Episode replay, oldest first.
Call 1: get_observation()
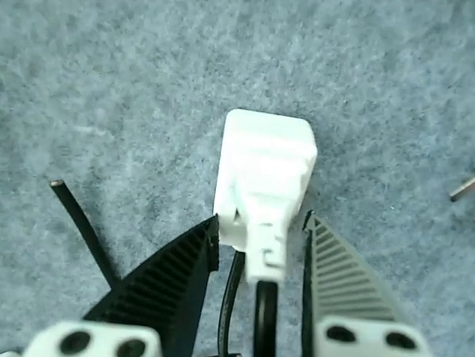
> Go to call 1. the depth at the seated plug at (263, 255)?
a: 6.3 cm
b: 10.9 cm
b
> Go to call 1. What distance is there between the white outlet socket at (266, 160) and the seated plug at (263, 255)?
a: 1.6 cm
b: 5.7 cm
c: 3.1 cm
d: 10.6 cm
c
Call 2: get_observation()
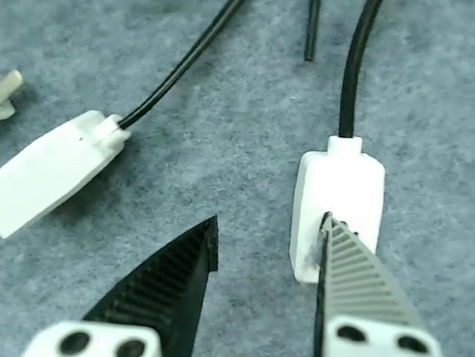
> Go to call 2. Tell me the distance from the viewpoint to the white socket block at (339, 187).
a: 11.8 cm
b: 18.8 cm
a
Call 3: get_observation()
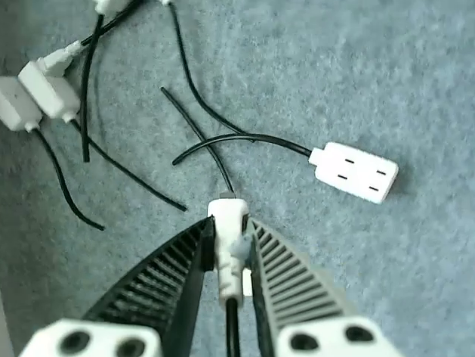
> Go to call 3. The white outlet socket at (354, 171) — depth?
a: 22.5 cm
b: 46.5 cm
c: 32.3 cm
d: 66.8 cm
a
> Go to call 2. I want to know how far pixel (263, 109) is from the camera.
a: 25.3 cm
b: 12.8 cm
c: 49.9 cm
b
